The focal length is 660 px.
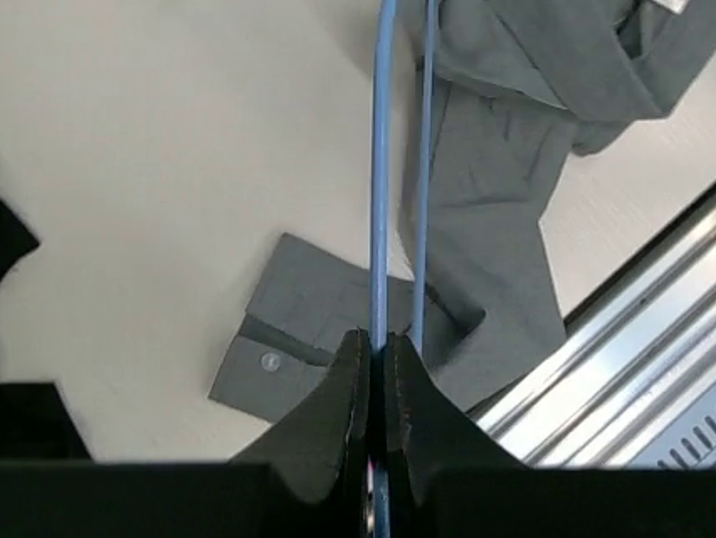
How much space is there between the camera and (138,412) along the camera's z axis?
41.9 cm

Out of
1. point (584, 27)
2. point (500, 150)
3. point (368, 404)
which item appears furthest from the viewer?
point (500, 150)

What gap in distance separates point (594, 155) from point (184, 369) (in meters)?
0.303

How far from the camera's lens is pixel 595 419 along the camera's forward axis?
0.425 metres

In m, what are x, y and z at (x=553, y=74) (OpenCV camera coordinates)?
(0.114, -0.113, 0.375)

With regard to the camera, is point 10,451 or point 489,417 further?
point 489,417

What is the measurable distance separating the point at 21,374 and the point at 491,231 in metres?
0.308

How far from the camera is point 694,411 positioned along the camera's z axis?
42.6 cm

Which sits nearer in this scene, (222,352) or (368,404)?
(368,404)

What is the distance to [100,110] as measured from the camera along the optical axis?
1.399ft

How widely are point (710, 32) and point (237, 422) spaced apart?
1.206 feet

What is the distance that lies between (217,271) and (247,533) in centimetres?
40.0

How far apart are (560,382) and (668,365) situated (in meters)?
0.074

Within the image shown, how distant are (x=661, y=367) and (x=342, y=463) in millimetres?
407

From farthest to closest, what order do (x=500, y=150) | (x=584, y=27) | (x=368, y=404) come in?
(x=500, y=150) → (x=584, y=27) → (x=368, y=404)

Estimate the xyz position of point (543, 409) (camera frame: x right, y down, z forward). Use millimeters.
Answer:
(122, 92, 425)

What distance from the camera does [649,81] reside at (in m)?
0.370

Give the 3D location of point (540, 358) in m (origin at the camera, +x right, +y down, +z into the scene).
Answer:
(0.117, 0.057, 0.414)

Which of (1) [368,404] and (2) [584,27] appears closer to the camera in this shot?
(1) [368,404]

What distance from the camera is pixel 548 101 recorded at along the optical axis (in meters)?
0.383

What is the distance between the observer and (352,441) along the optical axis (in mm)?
85

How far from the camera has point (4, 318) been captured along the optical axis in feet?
1.377

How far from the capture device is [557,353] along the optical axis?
1.402 ft
